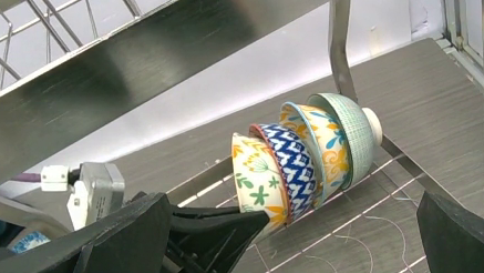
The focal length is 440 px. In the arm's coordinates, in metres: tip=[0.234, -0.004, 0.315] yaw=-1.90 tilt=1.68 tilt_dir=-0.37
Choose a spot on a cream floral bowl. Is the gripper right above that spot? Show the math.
Cream floral bowl: pixel (256, 173)
Going straight down, the gripper lands: below the picture
Gap right in the picture ~ -0.096 m
Gap up in the picture ~ 0.194 m
Picture right, in the arm's axes = (cos(yaw), sin(yaw)) = (cos(-1.90), sin(-1.90)) = (-0.323, -0.946)
Picture up, in the arm's axes = (-sin(yaw), cos(yaw)) = (0.946, -0.323)
Move = gap right * picture right + gap up * picture up = -0.096 * (-0.323, -0.946) + 0.194 * (0.946, -0.323) = (0.215, 0.028) m
Goal = tip + move = (0.234, -0.004) + (0.215, 0.028) = (0.449, 0.024) m
Length of the move = sqrt(0.215**2 + 0.028**2) = 0.217 m
Lined up (within 0.02 m)? 0.217 >= 0.02, so no
